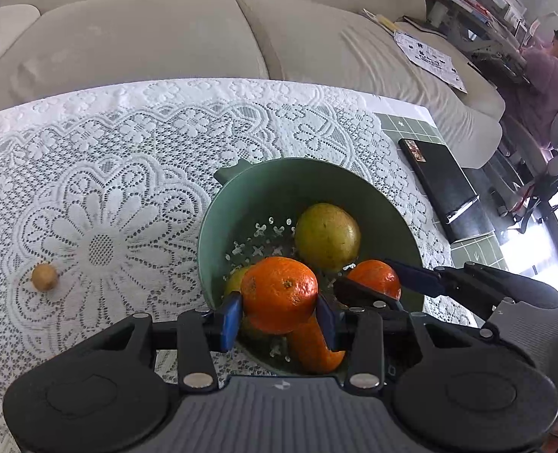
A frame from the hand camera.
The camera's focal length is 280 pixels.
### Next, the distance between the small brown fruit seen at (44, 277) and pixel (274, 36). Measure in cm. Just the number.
66.0

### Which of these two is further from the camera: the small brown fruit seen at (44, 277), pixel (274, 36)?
pixel (274, 36)

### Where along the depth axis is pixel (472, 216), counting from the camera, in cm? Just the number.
40.8

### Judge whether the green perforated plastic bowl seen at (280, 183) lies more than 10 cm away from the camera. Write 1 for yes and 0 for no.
1

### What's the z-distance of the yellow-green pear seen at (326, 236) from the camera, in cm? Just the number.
25.4

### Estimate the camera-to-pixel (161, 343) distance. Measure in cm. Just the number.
9.0

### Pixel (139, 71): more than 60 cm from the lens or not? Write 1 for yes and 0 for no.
0

